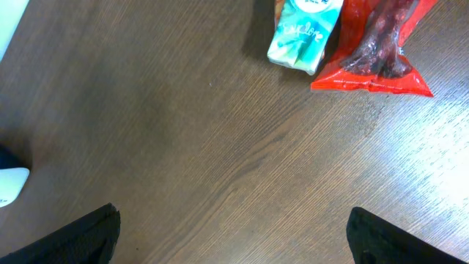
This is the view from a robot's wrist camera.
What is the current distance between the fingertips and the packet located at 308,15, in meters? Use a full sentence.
The Euclidean distance from the gripper fingertips to the packet located at 308,15 is 0.216 meters.
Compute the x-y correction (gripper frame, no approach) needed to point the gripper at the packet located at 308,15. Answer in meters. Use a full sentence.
The sideways and vertical offset from the gripper's axis to the packet located at 308,15 is 0.074 meters right and 0.078 meters up.
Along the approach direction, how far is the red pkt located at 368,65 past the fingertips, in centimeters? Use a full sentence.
To be level with the red pkt located at 368,65, the gripper must still advance 15.6 centimeters.
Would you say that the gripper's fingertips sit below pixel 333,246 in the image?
No.
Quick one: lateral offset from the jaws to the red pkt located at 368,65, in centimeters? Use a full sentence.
The lateral move that lines the hand up with the red pkt located at 368,65 is 12.7 centimeters right.
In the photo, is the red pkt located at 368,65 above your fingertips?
Yes.
